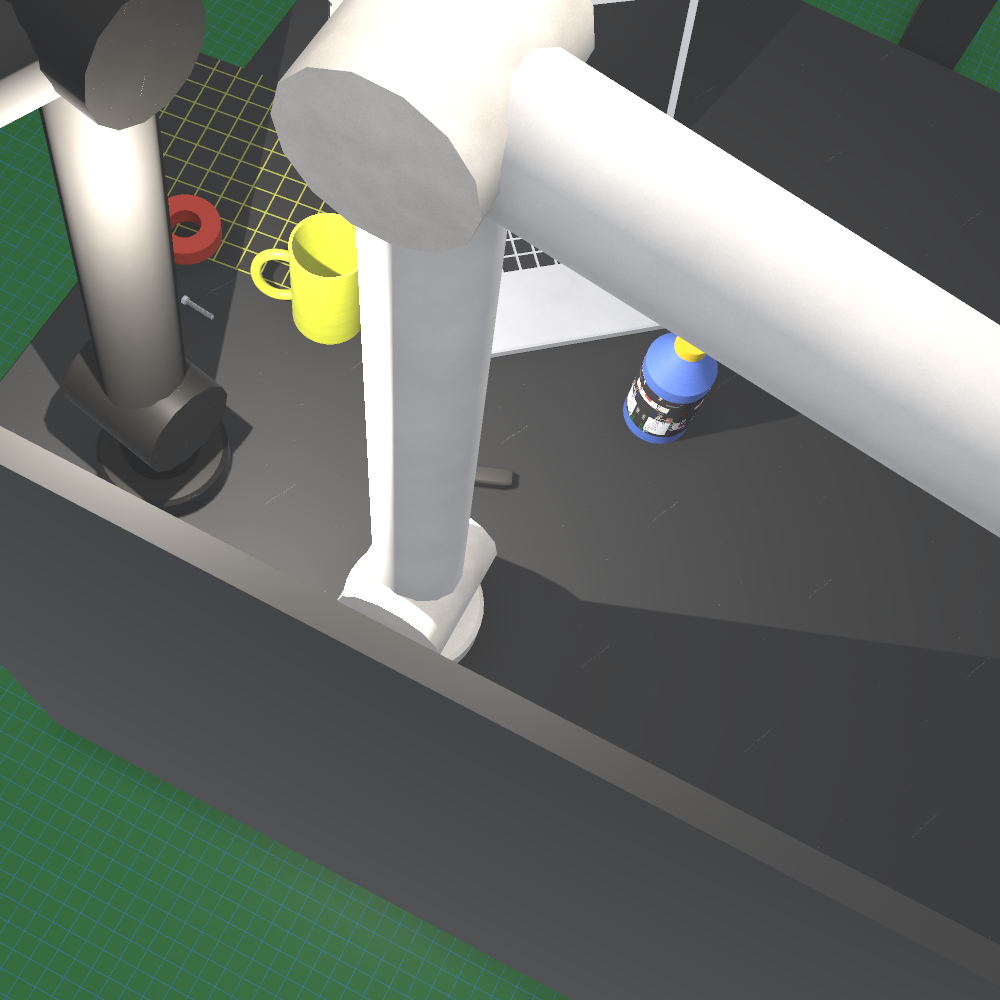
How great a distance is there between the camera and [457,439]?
73.7cm

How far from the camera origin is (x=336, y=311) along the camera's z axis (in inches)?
45.74

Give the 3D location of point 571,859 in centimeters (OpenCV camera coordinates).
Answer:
(5.2, 26.2, 91.1)

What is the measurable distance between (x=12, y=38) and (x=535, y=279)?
684 mm

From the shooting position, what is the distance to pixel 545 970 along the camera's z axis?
158.6cm

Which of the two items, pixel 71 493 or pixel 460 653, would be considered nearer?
pixel 71 493

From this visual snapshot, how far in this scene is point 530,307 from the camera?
124.5 cm

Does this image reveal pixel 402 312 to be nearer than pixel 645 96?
Yes

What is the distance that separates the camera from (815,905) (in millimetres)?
702

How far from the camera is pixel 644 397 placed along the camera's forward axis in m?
1.159

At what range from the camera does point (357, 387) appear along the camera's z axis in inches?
47.31

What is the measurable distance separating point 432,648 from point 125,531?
1.124ft

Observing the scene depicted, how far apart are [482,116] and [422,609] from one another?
564mm

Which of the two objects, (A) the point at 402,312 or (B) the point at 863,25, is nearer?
(A) the point at 402,312

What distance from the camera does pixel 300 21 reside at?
136.5cm

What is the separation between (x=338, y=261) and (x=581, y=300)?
0.245 metres

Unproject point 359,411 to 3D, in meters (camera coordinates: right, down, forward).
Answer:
(-0.134, -0.084, 1.192)

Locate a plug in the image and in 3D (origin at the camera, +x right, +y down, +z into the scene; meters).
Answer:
(493, 477), at (-0.006, -0.021, 1.166)
